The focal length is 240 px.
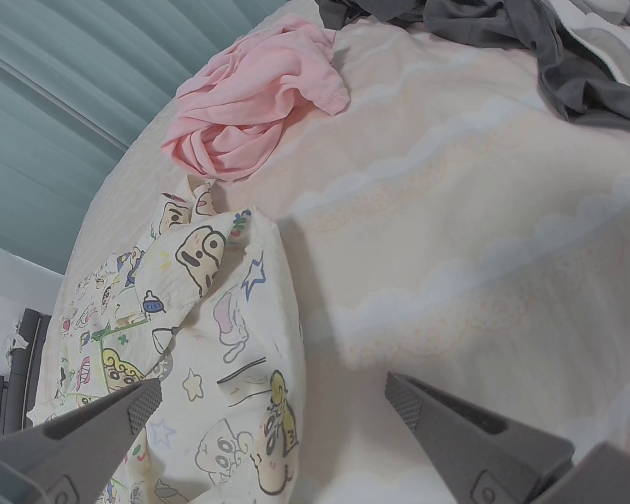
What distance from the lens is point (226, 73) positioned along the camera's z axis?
19.8cm

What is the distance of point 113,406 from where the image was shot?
4.7cm

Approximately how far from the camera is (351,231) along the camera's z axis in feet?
0.432

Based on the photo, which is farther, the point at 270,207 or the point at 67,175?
the point at 67,175

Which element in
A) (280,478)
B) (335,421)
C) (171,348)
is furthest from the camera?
(171,348)

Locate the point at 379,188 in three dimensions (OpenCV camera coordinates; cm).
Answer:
(3.7, -3.6, 13.5)

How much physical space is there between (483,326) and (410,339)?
0.098 feet

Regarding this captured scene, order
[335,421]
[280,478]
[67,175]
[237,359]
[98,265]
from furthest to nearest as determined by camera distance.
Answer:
[67,175] > [98,265] > [237,359] > [335,421] > [280,478]

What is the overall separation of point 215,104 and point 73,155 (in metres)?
1.599

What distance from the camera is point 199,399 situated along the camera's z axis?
123mm

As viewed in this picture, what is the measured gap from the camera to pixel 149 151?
542 millimetres

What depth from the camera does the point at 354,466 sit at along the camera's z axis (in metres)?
0.078

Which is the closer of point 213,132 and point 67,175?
point 213,132

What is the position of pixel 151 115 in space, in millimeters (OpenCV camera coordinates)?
(-857, -776, 1006)

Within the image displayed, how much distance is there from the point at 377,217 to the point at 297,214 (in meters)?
0.052

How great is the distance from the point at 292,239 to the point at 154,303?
10.5 centimetres

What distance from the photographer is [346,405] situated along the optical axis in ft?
0.303

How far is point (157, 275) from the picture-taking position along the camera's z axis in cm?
13.5

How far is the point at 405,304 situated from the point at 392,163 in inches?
3.25

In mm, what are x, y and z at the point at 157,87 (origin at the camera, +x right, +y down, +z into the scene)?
(-770, -875, 915)

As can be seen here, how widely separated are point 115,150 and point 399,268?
1.635m

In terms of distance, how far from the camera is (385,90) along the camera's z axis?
0.553 ft
